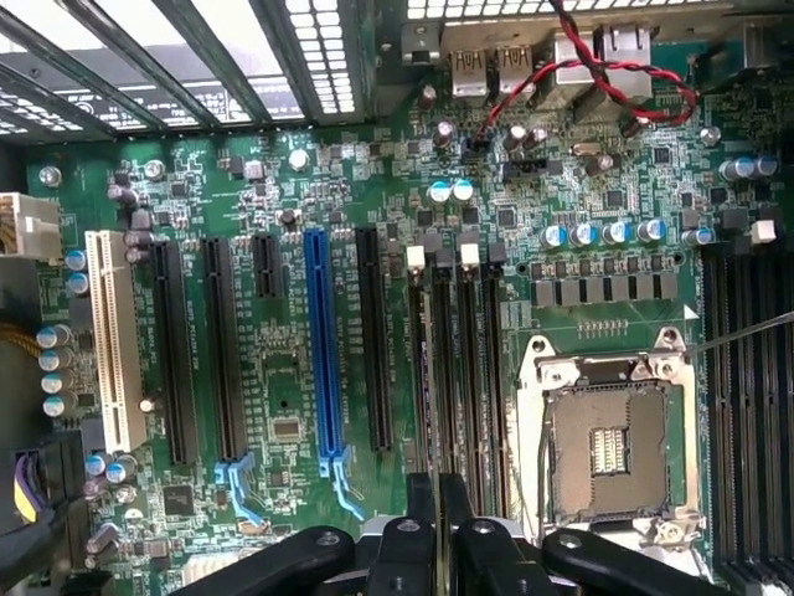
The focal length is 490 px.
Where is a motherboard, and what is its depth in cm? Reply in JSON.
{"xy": [285, 410], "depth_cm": 20.4}
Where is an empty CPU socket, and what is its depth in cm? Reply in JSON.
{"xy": [608, 435], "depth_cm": 20.6}
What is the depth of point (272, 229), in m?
0.200
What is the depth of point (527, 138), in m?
0.194
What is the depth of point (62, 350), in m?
0.195
